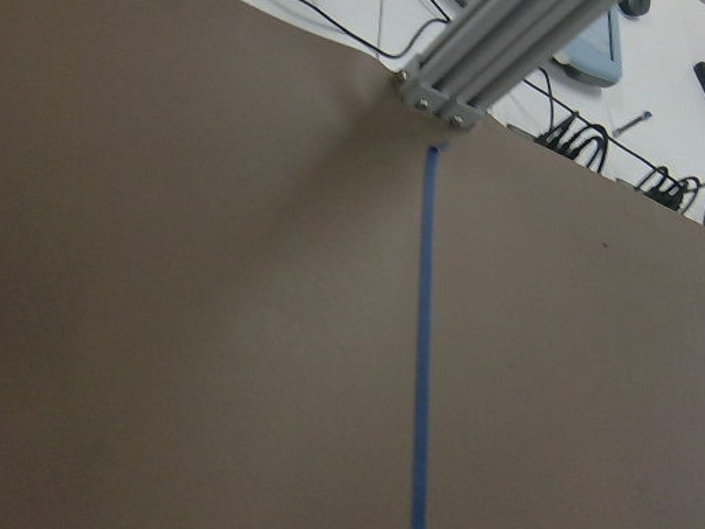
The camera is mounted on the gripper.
Would you say point (362,174) sits under 90 centimetres away from the camera? Write 1 for yes and 0 for no.
1

ok so point (135,505) and point (559,198), which one is further away from the camera in this shot
Point (559,198).

Tell me the distance between the camera and point (324,196). Measure in centimeters.
Around 40.6 centimetres.

how far away is point (655,186) from the camera in this shot
Measure in centimeters.
I'd estimate 80.6 centimetres.

how far away is point (324,196) from point (258,202)
Measure in centimeters.
Looks like 4.8 centimetres.

Work out how far point (258,202) is from the camera's viewpoint. Measure in centimeters.
Estimated at 37.7 centimetres.

Find the distance between point (575,447) and the camera. Measure in centimeters.
Looks like 43.3 centimetres.

